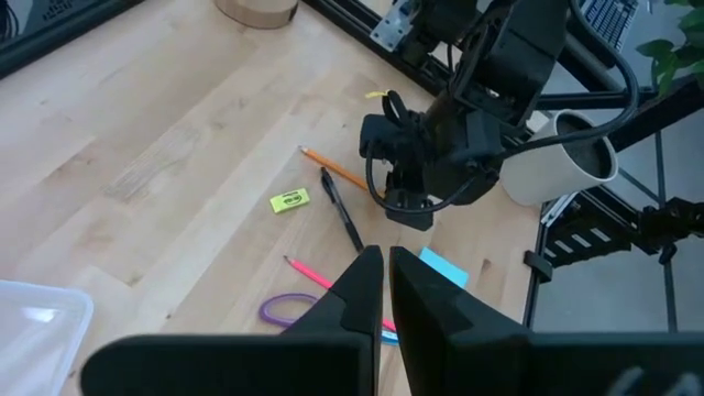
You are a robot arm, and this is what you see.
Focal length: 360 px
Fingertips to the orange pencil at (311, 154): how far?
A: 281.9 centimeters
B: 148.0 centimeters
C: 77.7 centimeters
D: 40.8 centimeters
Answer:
D
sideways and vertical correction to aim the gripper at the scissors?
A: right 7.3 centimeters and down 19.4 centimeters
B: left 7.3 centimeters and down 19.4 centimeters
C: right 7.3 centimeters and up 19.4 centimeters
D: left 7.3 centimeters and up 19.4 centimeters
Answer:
B
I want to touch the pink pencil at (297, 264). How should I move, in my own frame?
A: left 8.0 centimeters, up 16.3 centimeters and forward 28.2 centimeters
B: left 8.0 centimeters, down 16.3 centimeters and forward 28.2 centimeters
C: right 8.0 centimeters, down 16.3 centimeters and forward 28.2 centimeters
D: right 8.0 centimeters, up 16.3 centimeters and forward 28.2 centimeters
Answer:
B
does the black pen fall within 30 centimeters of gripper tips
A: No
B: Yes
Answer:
A
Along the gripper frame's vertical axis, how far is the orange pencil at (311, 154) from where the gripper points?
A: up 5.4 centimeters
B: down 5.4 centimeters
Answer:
B
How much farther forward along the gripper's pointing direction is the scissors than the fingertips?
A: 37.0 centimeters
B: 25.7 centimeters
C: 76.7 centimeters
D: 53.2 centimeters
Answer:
B
